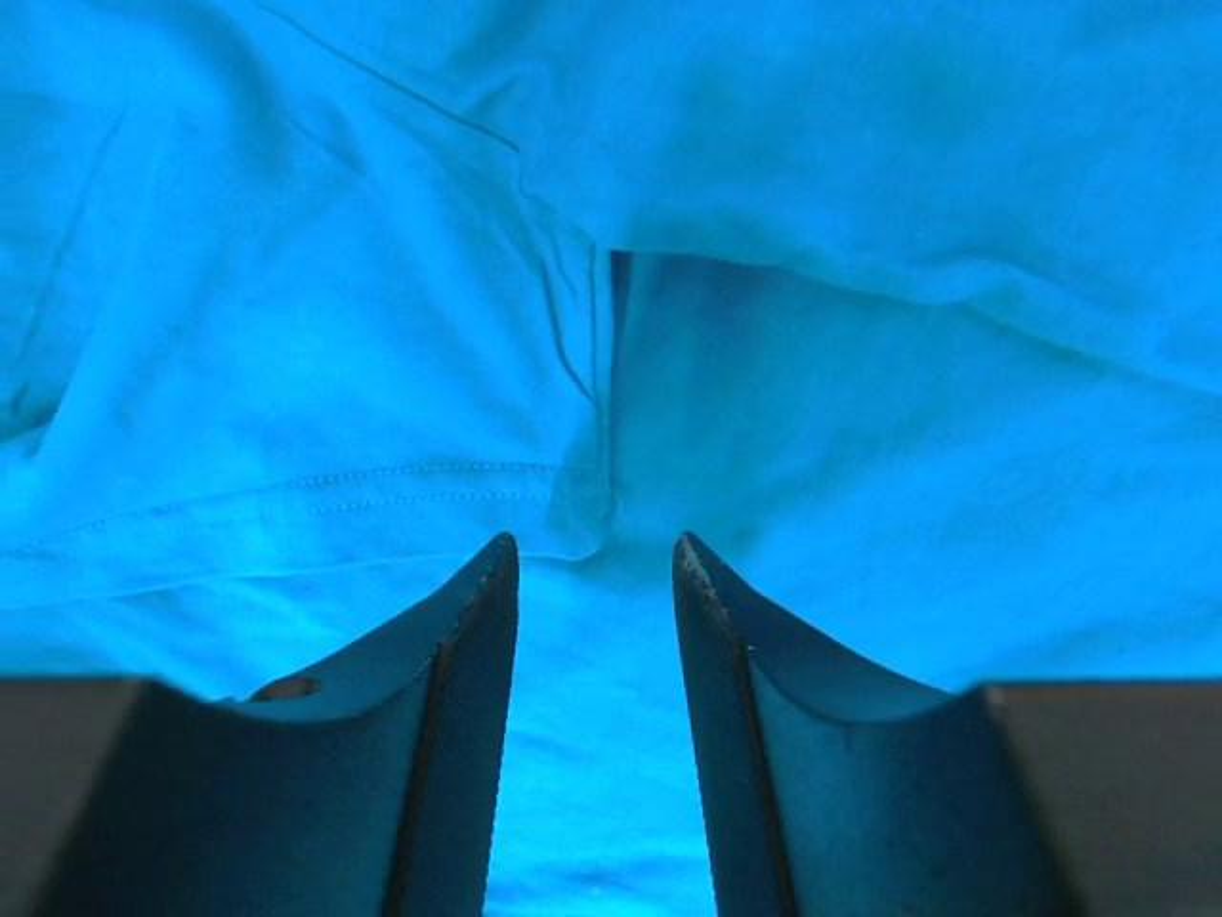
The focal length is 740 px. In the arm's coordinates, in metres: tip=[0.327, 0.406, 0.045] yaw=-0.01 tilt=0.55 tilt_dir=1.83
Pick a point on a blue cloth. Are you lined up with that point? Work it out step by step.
Blue cloth: pixel (329, 335)
Going straight down, the gripper lands at: (612, 515)
Error right in the picture ≈ -0.063 m
Error up in the picture ≈ 0.040 m
Picture right, in the arm's axes = (cos(yaw), sin(yaw)) = (cos(-0.01), sin(-0.01)) = (1.000, -0.010)
Picture up, in the arm's axes = (-sin(yaw), cos(yaw)) = (0.010, 1.000)
Move = error right × picture right + error up × picture up = -0.063 × (1.000, -0.010) + 0.040 × (0.010, 1.000) = (-0.063, 0.041) m
Goal = tip + move = (0.327, 0.406) + (-0.063, 0.041) = (0.264, 0.447) m
Distance to move = √((-0.063)² + 0.041²) = 0.075 m
Lined up (within 0.02 m)? 0.075 ≥ 0.02, so no
